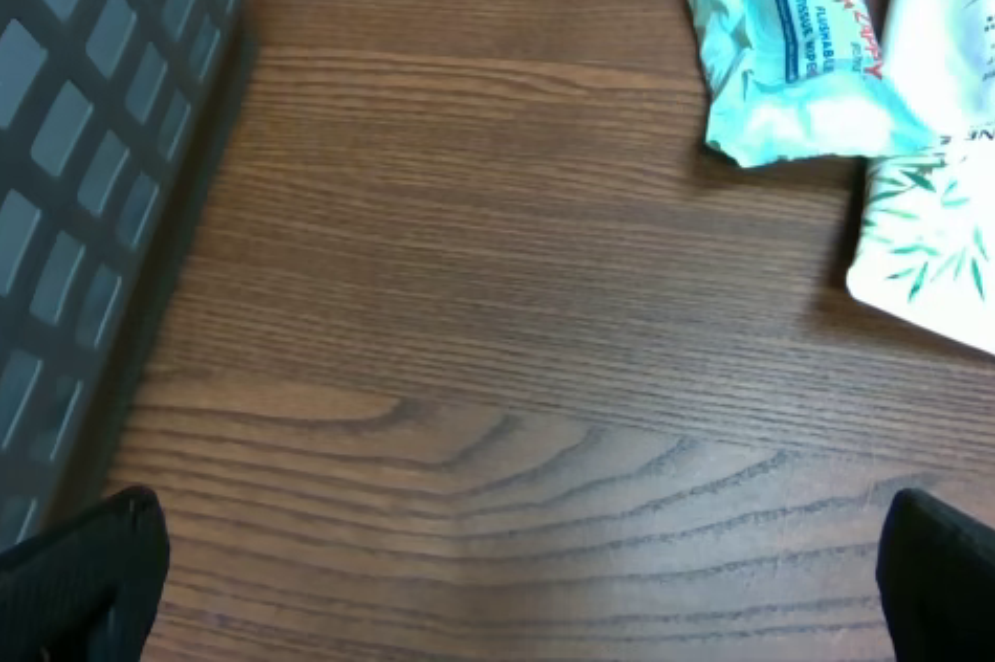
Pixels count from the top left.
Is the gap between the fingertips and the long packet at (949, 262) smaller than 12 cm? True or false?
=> false
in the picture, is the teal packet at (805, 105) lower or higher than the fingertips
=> higher
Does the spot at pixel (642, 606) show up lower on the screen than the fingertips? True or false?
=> true
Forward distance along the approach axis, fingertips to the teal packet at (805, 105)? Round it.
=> 18 cm
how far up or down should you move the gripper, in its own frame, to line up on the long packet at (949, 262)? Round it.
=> down 2 cm
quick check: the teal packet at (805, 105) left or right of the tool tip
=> right
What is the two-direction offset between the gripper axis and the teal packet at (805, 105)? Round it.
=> right 11 cm and up 2 cm
